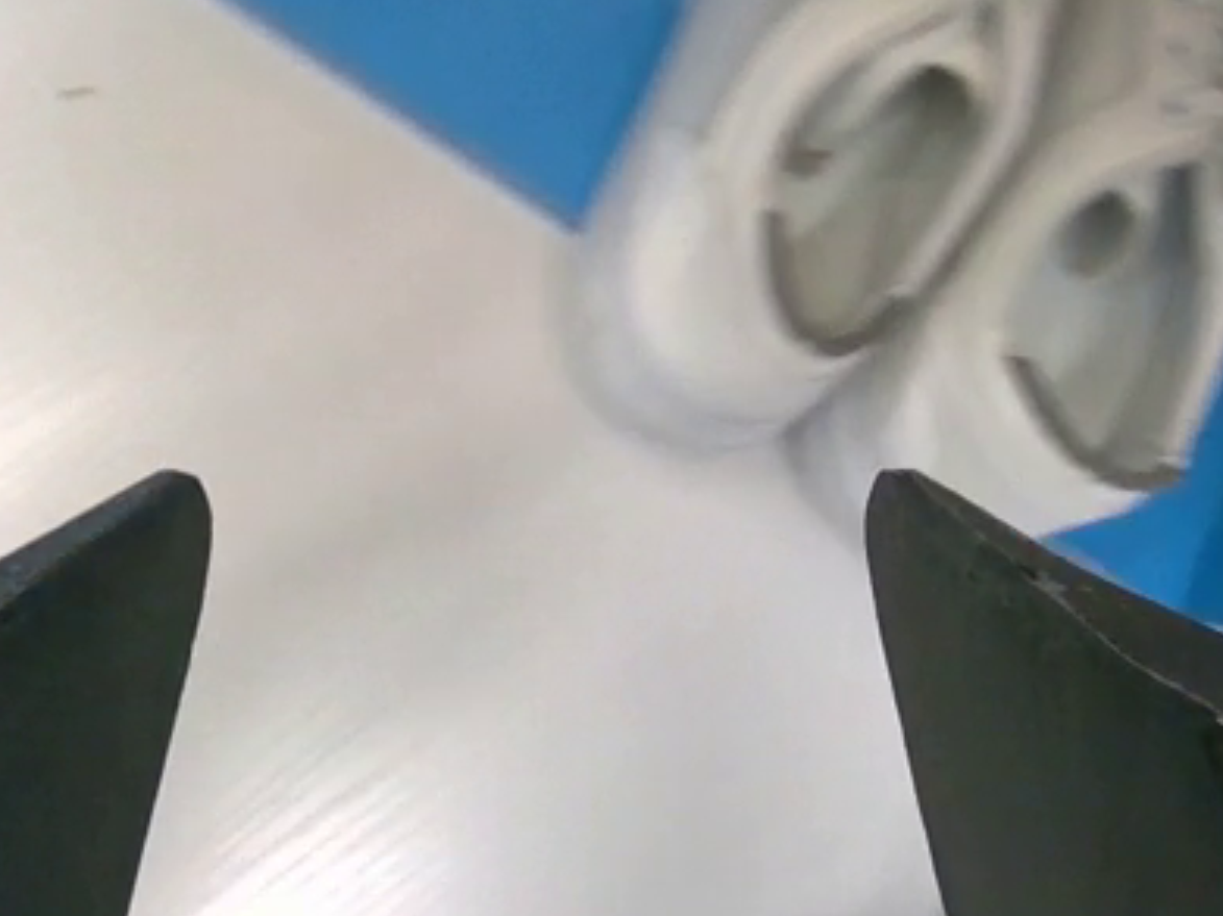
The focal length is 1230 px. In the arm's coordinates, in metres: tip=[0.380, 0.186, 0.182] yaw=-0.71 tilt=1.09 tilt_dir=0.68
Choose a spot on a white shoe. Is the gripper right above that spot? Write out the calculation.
White shoe: pixel (839, 110)
Spot straight below the gripper: (333, 539)
Gap right in the image ≈ 0.098 m
Gap up in the image ≈ 0.095 m
Image right, in the arm's axes = (cos(yaw), sin(yaw)) = (cos(-0.71), sin(-0.71)) = (0.758, -0.652)
Image up, in the arm's axes = (-sin(yaw), cos(yaw)) = (0.652, 0.758)
Move = gap right × image right + gap up × image up = 0.098 × (0.758, -0.652) + 0.095 × (0.652, 0.758) = (0.136, 0.008) m
New position = tip + move = (0.380, 0.186) + (0.136, 0.008) = (0.516, 0.194) m
Length of the move = √(0.136² + 0.008²) = 0.136 m
Lined up (within 0.02 m)? 0.136 ≥ 0.02, so no
